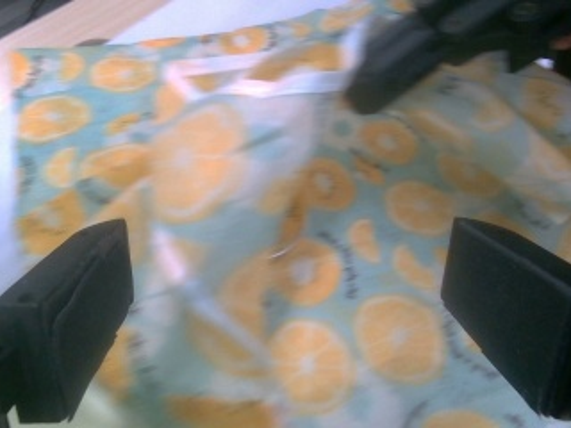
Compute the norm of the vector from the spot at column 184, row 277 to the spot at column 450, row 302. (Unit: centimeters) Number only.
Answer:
15
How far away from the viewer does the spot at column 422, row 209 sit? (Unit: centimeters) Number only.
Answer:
28
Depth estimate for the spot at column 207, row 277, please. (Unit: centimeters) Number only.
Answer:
22
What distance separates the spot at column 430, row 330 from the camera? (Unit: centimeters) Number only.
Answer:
24
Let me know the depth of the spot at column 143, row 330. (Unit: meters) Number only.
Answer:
0.20
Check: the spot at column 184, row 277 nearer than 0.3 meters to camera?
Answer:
yes
